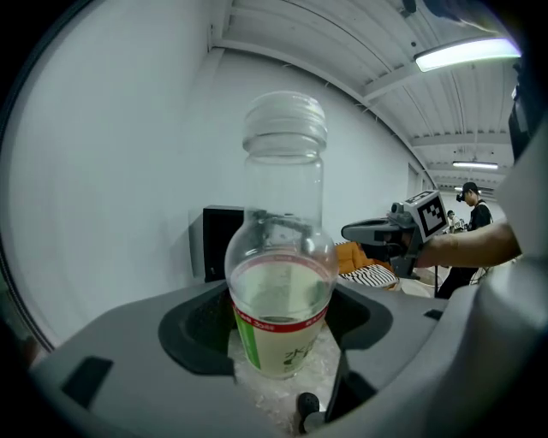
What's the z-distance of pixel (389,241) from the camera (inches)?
7.6
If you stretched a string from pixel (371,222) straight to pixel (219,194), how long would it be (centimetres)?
107.4
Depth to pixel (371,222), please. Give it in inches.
9.5
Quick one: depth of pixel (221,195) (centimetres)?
104.9
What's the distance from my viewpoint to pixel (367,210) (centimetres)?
173.4
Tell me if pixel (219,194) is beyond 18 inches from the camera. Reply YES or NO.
YES
